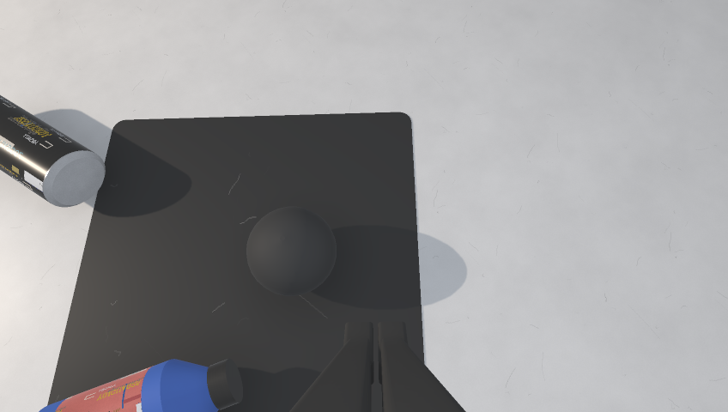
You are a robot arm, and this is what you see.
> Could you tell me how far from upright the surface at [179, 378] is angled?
45 deg
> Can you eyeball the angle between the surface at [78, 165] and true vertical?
0 deg
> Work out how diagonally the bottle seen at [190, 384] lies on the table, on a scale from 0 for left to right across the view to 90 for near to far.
20 deg
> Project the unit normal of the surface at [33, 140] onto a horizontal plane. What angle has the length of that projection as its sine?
18 deg
